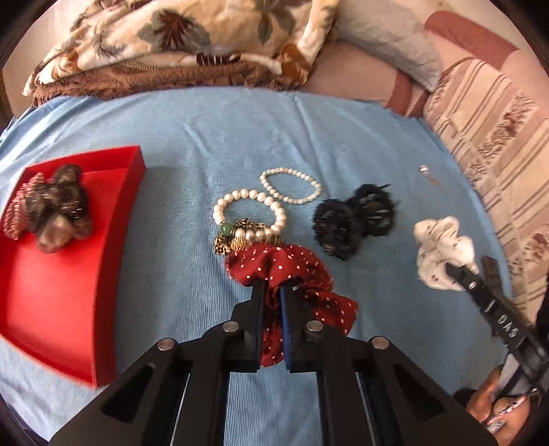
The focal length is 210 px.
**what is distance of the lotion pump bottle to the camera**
no lotion pump bottle in view

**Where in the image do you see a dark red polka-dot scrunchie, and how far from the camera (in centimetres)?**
<302, 270>, 11.5 centimeters

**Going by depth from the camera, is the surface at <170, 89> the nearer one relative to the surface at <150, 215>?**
no

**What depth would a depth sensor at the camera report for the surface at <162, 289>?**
16.0 centimeters

